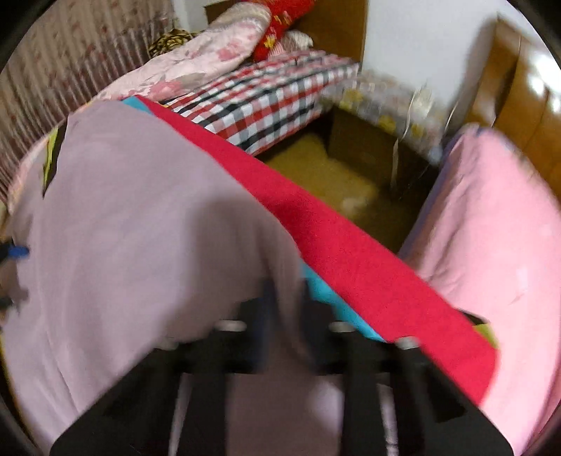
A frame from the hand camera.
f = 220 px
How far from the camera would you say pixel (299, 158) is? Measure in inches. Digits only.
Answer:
40
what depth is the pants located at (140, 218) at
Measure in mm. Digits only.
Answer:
179
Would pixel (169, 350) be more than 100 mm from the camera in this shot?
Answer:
no
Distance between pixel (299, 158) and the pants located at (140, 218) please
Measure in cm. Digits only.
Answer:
93
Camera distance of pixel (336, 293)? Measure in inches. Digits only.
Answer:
6
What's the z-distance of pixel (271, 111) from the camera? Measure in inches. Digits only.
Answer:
27
